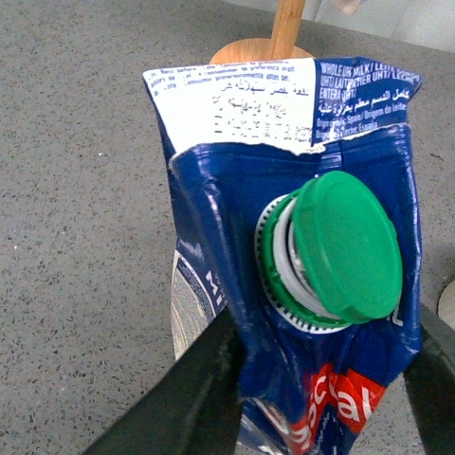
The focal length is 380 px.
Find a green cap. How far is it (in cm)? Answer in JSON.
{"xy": [346, 246], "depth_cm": 6.9}
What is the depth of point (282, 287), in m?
0.074
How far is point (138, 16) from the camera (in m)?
0.390
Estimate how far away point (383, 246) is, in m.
0.075
